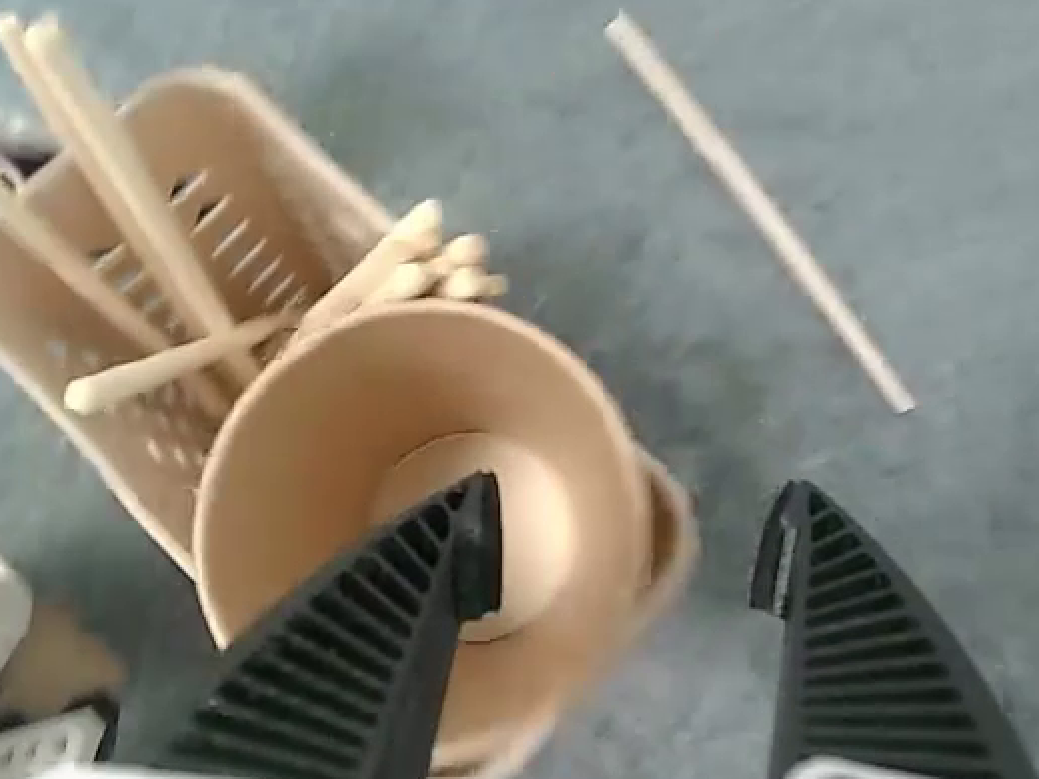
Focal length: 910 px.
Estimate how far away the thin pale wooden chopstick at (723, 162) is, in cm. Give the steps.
Physical size ≈ 19.5 cm
Endpoints: (615, 21), (912, 407)
Size in the image = √((912 - 615)² + (407 - 21)²) = 487 px
Depth = focal length · physical size / size in the image = 910 · 19.5 / 487 = 36.4 cm
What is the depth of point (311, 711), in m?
0.086
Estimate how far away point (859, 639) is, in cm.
9.8
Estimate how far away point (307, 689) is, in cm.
9.0
